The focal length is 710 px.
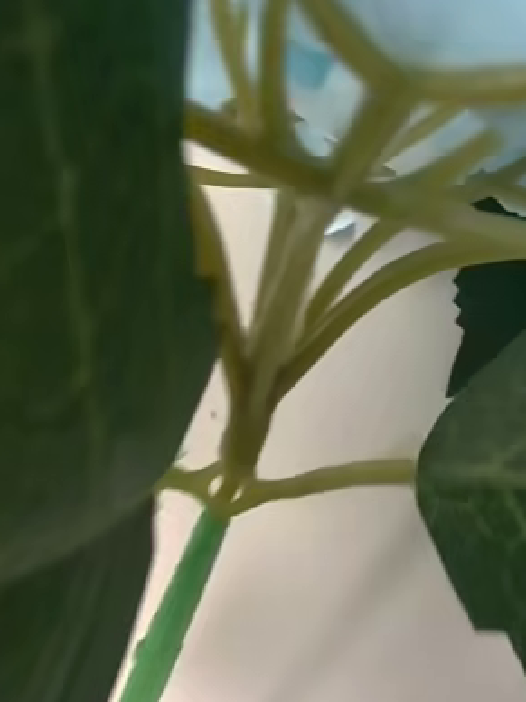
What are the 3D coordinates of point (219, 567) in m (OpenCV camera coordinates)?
(-0.009, 0.046, 0.148)

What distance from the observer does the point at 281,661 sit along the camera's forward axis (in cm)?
14.6

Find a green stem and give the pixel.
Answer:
(169, 650)

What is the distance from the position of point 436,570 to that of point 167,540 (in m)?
0.056

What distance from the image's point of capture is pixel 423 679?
0.140 metres

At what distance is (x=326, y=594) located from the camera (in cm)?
14.4

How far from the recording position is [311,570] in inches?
5.69

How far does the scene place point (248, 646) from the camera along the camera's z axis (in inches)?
5.78

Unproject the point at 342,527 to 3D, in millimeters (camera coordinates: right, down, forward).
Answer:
(16, 36, 144)

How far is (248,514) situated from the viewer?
0.147 m

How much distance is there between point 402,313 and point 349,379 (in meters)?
0.017

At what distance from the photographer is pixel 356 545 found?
0.143 meters

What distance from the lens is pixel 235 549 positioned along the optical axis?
0.148m
